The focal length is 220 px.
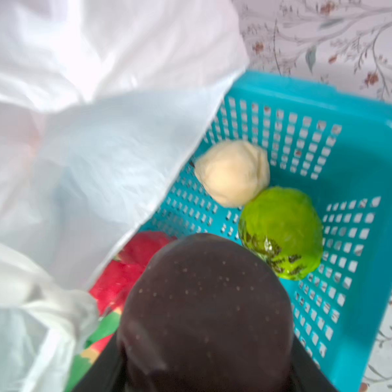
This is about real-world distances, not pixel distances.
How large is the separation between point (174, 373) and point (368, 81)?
31.3cm

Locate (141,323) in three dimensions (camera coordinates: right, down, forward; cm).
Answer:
(-1.6, 3.6, 6.8)

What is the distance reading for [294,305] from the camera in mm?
212

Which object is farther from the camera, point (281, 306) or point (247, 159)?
point (247, 159)

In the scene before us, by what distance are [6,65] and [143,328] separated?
0.103 meters

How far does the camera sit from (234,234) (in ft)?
0.831

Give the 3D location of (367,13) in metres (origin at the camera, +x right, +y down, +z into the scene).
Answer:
(0.206, -0.204, 0.248)

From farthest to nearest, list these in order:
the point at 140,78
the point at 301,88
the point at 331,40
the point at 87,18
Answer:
the point at 331,40 → the point at 301,88 → the point at 140,78 → the point at 87,18

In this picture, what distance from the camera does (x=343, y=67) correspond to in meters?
0.247

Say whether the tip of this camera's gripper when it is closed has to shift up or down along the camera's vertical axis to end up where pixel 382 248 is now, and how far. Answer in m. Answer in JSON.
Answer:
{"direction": "up", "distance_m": 0.020}

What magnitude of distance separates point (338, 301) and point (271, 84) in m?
0.155

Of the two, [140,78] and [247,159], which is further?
[247,159]

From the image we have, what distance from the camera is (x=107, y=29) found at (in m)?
0.093

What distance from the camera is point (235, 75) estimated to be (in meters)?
0.159

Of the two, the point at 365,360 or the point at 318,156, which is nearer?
the point at 365,360

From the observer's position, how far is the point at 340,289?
0.480ft

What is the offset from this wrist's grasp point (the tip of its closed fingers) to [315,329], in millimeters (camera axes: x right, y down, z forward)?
(87, 46, 68)

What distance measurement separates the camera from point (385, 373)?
19.0cm

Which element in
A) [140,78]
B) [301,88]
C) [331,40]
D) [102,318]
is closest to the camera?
[140,78]

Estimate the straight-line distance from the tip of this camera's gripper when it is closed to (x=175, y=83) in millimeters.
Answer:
116

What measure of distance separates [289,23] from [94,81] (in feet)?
0.984

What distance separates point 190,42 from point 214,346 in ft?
0.451

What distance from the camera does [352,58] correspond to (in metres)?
0.245

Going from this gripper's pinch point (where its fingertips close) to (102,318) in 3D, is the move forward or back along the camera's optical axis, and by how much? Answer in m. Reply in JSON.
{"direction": "forward", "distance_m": 0.084}

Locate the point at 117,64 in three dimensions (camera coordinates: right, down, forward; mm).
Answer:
(-35, -56, 99)

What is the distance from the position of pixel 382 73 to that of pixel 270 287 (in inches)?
11.34

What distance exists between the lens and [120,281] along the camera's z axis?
7.51 inches
